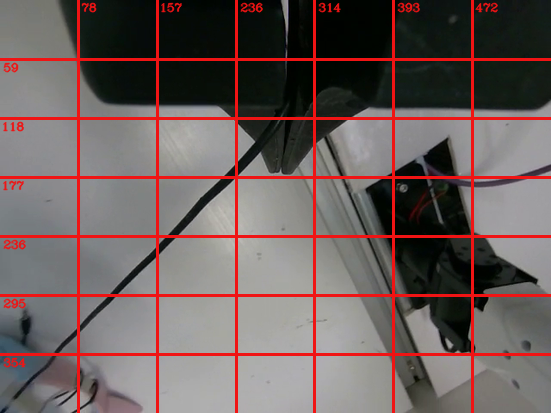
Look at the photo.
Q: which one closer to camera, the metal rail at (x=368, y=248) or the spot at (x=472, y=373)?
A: The metal rail at (x=368, y=248)
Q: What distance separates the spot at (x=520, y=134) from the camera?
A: 0.407 meters
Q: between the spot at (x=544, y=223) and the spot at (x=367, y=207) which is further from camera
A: The spot at (x=544, y=223)
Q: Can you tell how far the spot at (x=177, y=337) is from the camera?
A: 0.389 meters
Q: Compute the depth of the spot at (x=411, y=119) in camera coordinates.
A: 0.361 meters
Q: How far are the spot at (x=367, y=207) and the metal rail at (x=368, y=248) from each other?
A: 0.056 meters
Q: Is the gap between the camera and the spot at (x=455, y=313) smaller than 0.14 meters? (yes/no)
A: No
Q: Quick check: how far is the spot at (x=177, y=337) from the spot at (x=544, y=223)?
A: 0.512 meters
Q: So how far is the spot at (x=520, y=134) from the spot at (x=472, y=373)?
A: 0.373 meters
